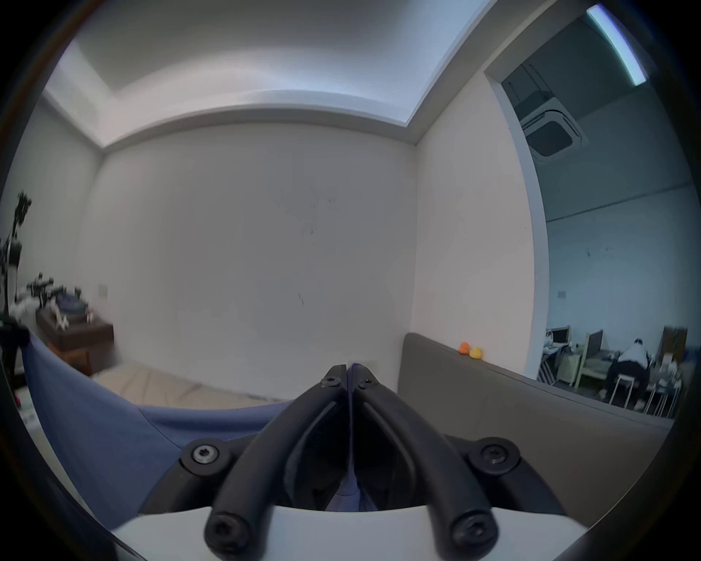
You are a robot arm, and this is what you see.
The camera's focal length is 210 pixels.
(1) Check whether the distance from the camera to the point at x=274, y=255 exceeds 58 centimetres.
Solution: Yes
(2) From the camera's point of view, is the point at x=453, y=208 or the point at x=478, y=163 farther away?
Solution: The point at x=453, y=208
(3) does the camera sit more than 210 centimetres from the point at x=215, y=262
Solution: No
